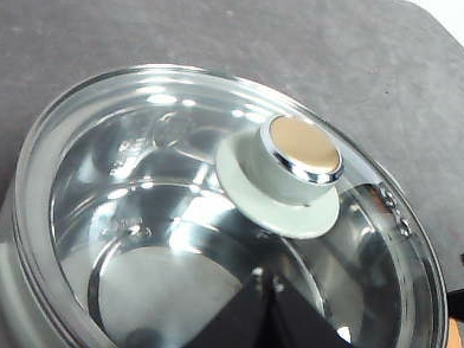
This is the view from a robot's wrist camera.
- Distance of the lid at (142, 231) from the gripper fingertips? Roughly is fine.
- About 25 cm.
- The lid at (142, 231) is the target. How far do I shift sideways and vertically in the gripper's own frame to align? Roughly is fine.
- 9 cm left, 9 cm down.
